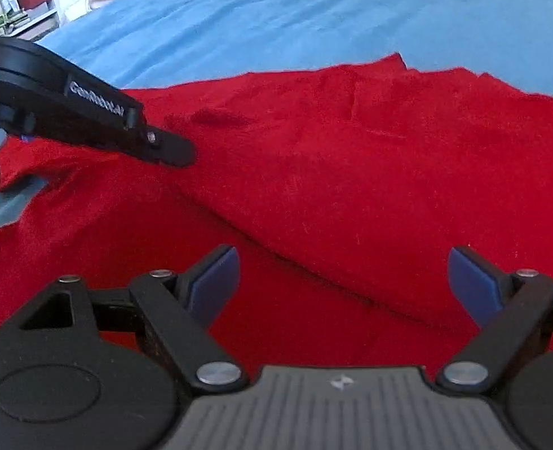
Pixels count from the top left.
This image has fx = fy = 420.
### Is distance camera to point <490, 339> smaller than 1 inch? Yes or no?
No

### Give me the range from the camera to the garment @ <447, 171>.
7.6 inches

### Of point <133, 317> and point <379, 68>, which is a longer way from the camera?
Point <379, 68>

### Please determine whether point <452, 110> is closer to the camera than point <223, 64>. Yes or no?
Yes

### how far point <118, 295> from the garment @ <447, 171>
6.4 inches

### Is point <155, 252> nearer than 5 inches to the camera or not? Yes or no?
No

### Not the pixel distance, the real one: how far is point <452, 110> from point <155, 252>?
7.4 inches

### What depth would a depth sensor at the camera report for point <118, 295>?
3.7 inches

